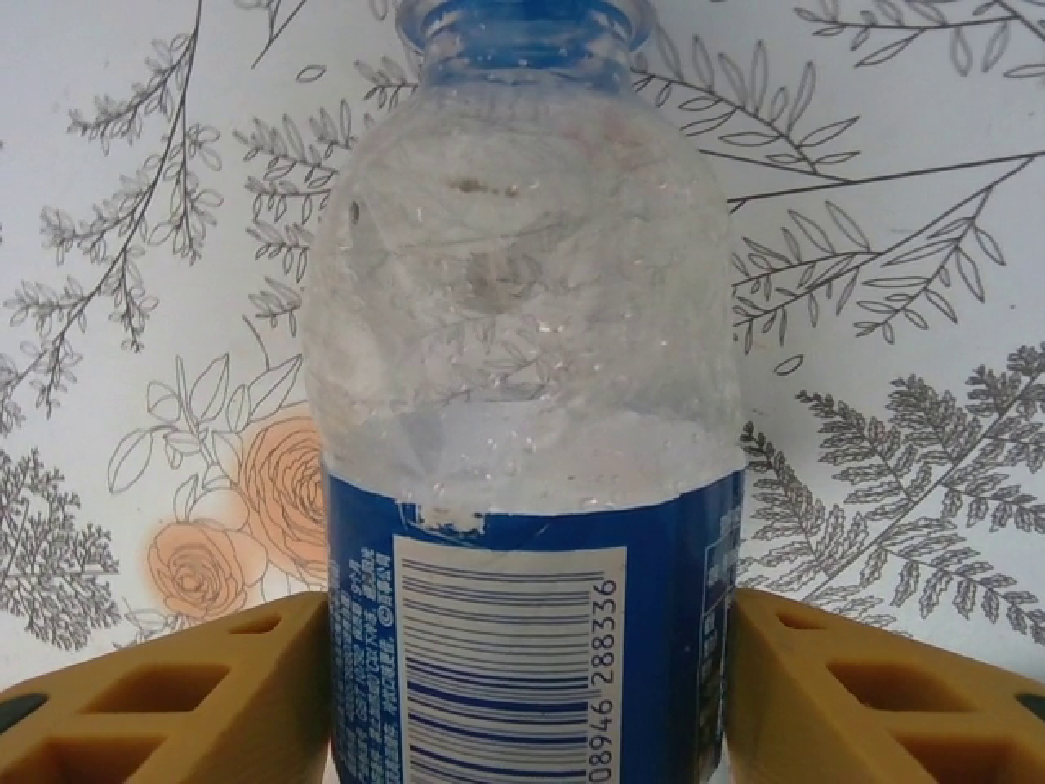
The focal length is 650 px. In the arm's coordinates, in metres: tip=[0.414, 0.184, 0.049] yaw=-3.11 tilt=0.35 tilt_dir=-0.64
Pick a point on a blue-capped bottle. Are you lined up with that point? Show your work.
Blue-capped bottle: at (520, 368)
Spot straight below the gripper: (528, 625)
Error right in the picture ~ 0.004 m
Error up in the picture ~ 0.042 m
Picture right, in the arm's axes = (cos(yaw), sin(yaw)) = (cos(-3.11), sin(-3.11)) = (-1.000, -0.032)
Picture up, in the arm's axes = (-sin(yaw), cos(yaw)) = (0.032, -1.000)
Move = error right * picture right + error up * picture up = 0.004 * (-1.000, -0.032) + 0.042 * (0.032, -1.000) = (-0.003, -0.042) m
New position = tip + move = (0.414, 0.184) + (-0.003, -0.042) = (0.411, 0.142) m
Distance to move = sqrt((-0.003)**2 + (-0.042)**2) = 0.042 m
Lined up (within 0.02 m)? 0.042 >= 0.02, so no
